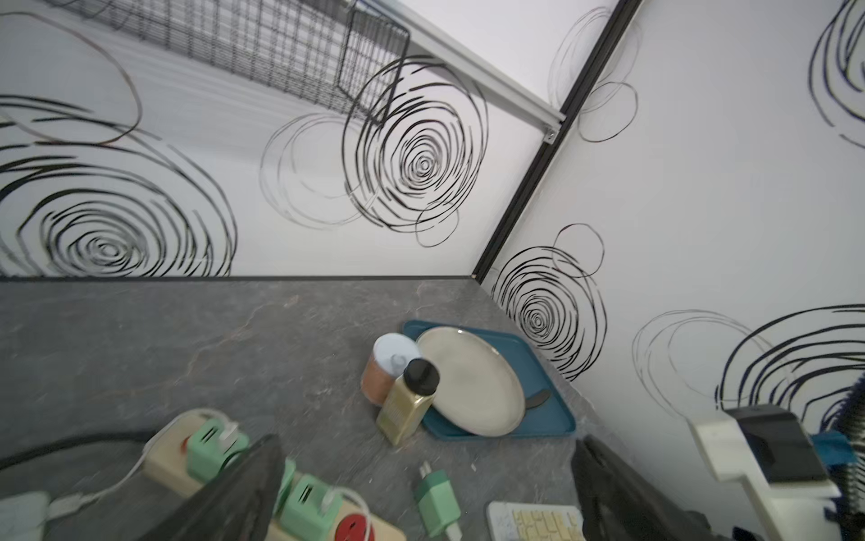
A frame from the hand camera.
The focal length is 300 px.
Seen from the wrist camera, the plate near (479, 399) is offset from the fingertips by 8.1 centimeters right.
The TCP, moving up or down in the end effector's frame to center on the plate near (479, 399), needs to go 30.5 centimeters down.
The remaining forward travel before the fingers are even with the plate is 29.1 centimeters.
